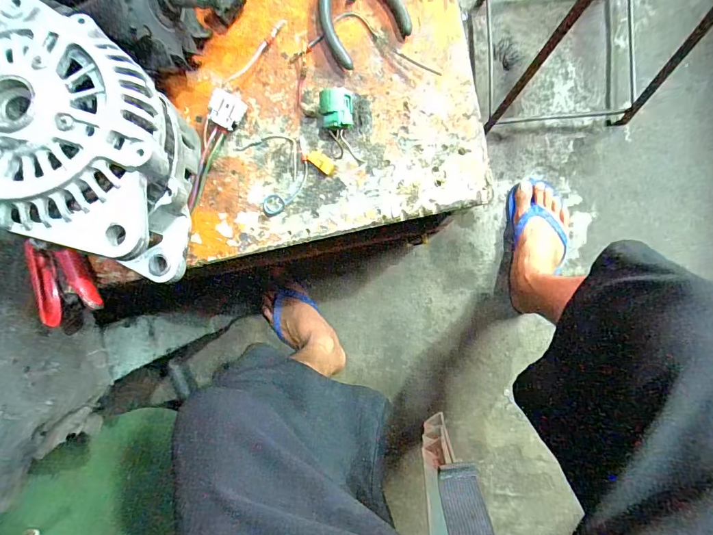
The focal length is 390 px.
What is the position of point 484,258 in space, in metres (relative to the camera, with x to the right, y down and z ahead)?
(0.260, -0.017, 0.793)

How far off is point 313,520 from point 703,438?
294mm

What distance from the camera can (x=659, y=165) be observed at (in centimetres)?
75.5

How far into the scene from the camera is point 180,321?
0.62 m

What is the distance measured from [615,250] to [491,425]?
1.689ft

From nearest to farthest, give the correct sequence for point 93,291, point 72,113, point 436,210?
point 72,113
point 436,210
point 93,291

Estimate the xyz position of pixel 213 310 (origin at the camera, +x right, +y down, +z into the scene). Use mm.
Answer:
(-259, 79, 711)

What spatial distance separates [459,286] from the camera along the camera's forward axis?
2.632 ft

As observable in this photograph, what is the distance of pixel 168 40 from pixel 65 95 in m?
0.11

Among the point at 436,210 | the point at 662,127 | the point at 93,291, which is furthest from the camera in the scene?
the point at 662,127

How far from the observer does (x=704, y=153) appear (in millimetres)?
744

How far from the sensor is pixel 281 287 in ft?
2.65

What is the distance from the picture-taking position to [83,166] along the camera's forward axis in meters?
0.23

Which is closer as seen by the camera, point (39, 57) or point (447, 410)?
point (39, 57)

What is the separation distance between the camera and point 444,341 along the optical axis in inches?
31.89

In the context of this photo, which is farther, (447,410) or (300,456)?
(447,410)

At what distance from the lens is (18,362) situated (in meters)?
0.36

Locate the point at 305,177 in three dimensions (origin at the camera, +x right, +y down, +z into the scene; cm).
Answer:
(-4.4, -7.8, 33.7)

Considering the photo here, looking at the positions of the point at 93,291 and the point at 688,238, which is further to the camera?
the point at 688,238

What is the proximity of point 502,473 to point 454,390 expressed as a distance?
0.20m

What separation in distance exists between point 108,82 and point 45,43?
0.05m

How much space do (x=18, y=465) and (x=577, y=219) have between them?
0.89m

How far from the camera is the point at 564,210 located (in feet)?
2.48
